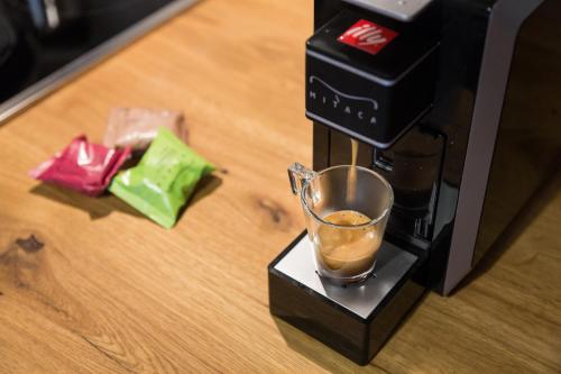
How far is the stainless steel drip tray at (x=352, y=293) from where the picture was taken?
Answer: around 84.2 cm
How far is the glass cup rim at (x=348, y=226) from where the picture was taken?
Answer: around 80.8 cm
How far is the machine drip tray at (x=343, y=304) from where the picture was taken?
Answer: around 83.4 cm
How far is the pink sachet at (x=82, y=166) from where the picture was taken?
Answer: around 97.8 cm
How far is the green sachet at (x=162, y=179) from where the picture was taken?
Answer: around 96.7 cm
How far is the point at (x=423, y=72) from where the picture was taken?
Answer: around 75.9 cm
